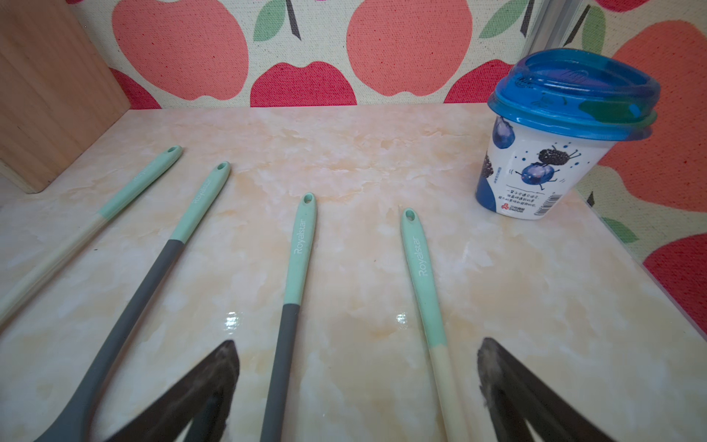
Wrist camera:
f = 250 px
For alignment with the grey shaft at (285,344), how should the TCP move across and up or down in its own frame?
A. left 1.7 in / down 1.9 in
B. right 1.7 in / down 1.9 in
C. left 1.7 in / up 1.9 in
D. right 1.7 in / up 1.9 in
A

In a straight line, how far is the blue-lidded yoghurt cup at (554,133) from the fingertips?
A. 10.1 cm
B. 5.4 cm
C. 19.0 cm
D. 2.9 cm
C

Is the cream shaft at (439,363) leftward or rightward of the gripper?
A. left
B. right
B

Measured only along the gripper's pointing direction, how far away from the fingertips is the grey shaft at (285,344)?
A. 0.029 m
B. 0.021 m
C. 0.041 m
C

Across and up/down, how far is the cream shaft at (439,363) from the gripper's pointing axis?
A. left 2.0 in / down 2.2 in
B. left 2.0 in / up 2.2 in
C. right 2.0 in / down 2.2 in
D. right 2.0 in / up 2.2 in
C

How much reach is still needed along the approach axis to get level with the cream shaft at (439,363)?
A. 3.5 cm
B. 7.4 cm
A

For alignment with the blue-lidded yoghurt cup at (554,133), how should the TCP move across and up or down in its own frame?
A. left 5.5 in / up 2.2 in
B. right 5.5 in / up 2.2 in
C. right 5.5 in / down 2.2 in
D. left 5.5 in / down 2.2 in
B

